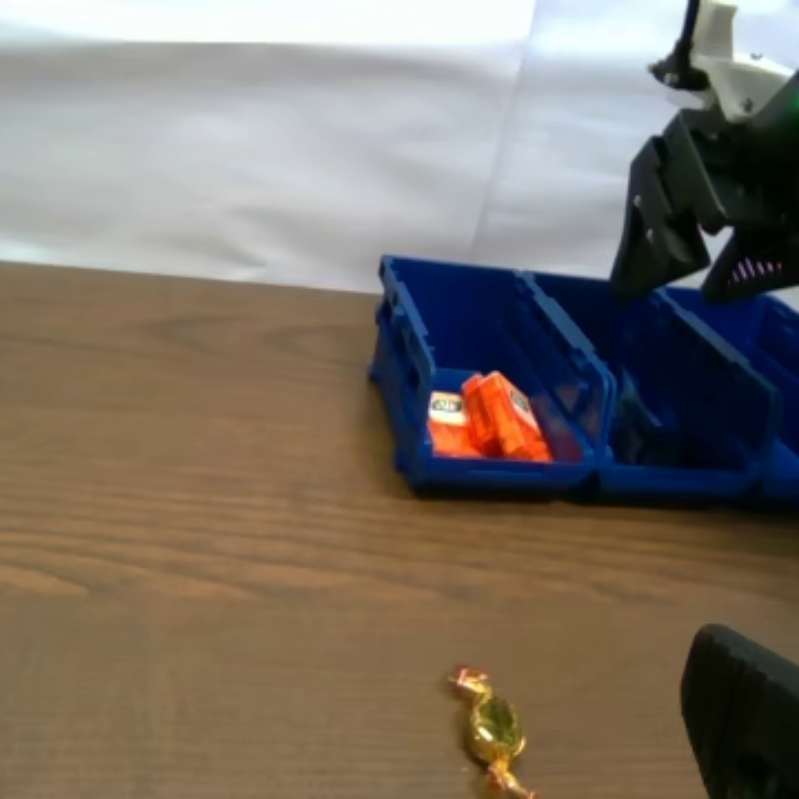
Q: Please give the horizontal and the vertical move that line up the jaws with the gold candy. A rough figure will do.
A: right by 6 cm; down by 16 cm
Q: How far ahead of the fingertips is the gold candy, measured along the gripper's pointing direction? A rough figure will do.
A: 12 cm
